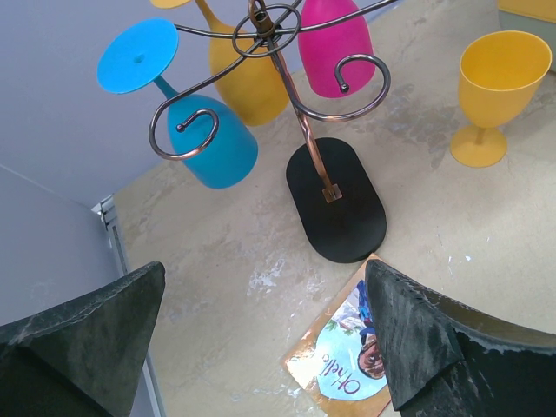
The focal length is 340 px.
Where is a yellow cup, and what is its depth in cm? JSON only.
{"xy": [505, 65], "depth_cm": 39.6}
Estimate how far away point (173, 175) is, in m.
0.681
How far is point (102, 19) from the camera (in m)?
0.487
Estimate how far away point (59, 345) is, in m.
0.077
